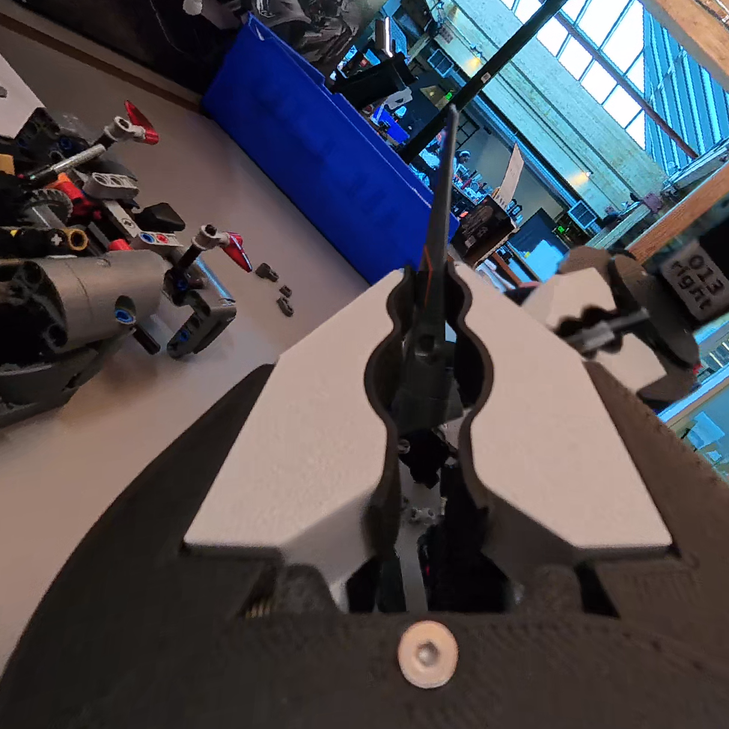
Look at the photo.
range to the surface at (309, 536) - 6.8 centimetres.
the surface at (307, 241) depth - 46.5 centimetres.
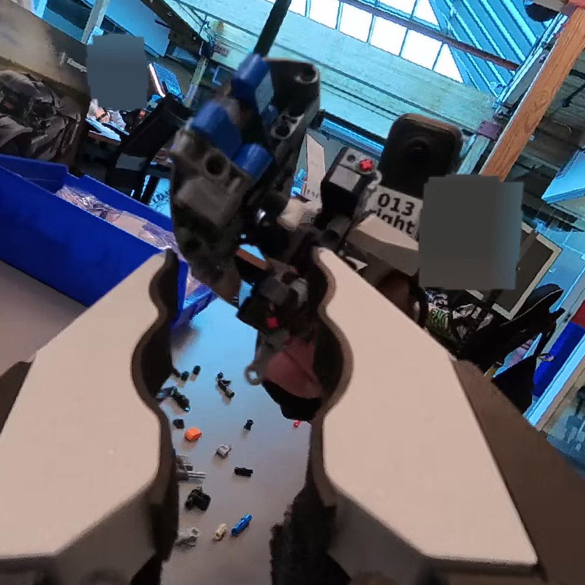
range to the surface at (359, 418) - 8.2 centimetres.
the surface at (524, 339) depth - 206.0 centimetres.
